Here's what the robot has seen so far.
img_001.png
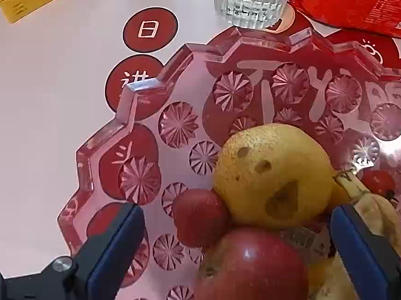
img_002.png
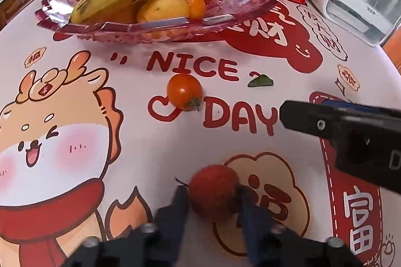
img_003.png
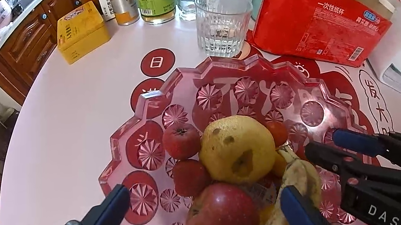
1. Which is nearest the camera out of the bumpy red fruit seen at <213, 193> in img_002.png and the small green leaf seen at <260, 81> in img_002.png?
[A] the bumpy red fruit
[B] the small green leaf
A
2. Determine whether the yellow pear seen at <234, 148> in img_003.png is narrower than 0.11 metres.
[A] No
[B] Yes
B
